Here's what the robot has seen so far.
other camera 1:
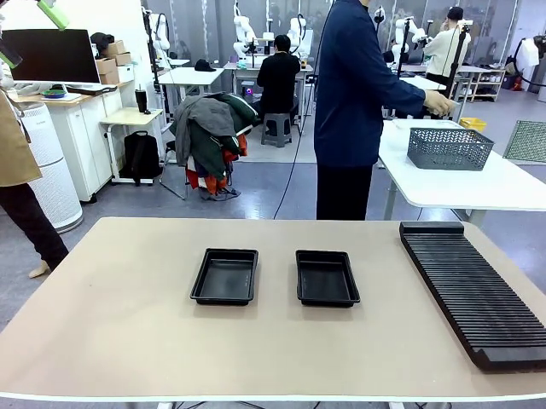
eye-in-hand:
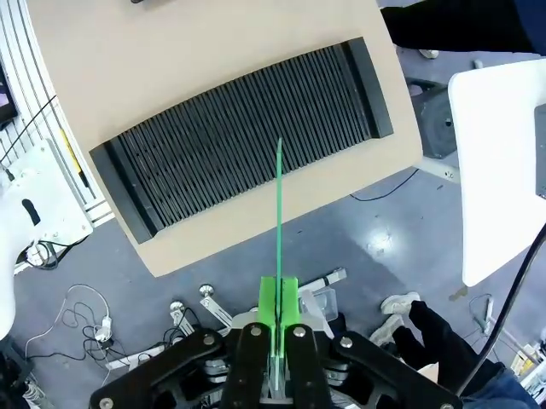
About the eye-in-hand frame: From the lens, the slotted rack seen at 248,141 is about 48.4 cm away.
